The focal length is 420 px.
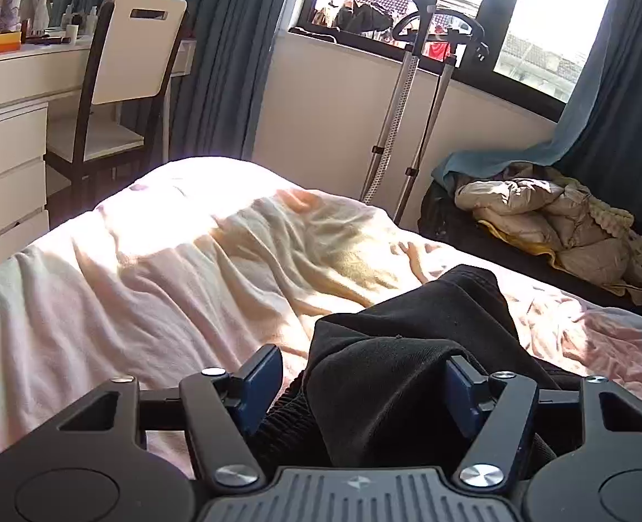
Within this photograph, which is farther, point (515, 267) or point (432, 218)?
point (432, 218)

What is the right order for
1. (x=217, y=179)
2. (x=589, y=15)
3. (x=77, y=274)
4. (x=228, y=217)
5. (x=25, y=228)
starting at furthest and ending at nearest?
(x=589, y=15)
(x=25, y=228)
(x=217, y=179)
(x=228, y=217)
(x=77, y=274)

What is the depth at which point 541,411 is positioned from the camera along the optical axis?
0.081m

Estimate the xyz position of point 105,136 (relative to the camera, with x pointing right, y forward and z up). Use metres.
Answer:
(-0.764, 1.286, 0.426)

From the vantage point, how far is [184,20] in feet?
3.680

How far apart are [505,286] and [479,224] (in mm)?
726

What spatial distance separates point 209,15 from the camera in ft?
4.990

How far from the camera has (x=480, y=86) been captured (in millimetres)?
1563

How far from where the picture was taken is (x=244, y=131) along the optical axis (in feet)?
5.649

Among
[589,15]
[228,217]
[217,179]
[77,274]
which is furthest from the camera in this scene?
[589,15]

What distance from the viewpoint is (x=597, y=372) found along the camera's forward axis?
0.487 meters

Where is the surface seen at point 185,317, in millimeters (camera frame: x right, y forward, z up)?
(-116, 342, -48)

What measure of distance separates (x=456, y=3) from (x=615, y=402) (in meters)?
1.915

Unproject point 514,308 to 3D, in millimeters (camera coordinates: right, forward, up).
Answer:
(262, 527, -66)

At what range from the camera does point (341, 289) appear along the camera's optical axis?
1.530ft

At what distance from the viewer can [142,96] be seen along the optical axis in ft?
3.912

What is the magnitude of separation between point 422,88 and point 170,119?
112.4cm

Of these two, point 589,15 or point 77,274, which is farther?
point 589,15

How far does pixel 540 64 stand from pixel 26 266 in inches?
75.18

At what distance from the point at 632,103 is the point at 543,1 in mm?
589

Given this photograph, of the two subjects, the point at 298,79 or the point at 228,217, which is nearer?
the point at 228,217

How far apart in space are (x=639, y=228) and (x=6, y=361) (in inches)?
81.62

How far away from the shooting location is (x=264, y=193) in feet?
1.864
